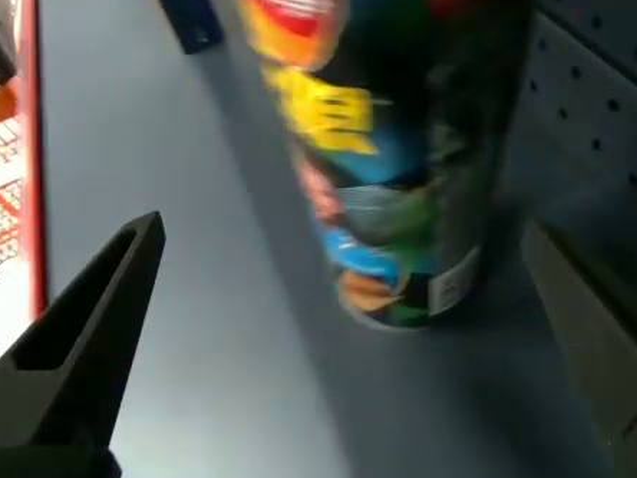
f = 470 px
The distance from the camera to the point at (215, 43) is 37 cm.
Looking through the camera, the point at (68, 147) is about 33 cm away.
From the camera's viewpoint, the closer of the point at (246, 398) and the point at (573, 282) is the point at (573, 282).
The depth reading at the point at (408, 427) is 20 cm.
